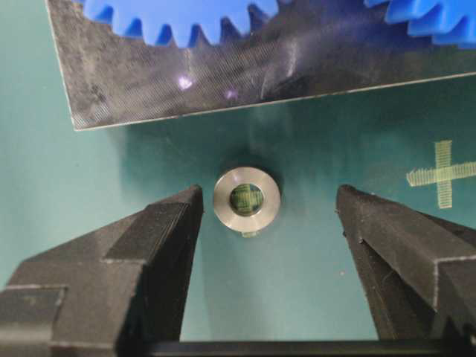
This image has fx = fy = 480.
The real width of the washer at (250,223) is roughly 0.9 inches.
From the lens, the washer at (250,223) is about 6.7 inches away.
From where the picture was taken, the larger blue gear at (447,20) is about 3.9 inches away.
